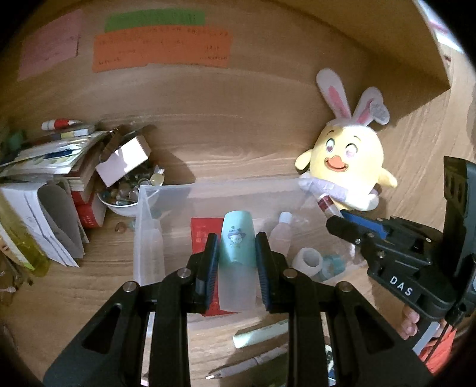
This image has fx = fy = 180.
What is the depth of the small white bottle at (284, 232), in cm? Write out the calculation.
Physical size: about 3.1 cm
Edges: (272, 229), (292, 235)
Apparent size = sqrt((292 - 272)^2 + (235 - 229)^2) = 21 px
Distance = focal length * physical size / apparent size = 180 * 3.1 / 21 = 26.6 cm
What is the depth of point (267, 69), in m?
0.248
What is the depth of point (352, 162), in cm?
26.6
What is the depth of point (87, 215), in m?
0.186
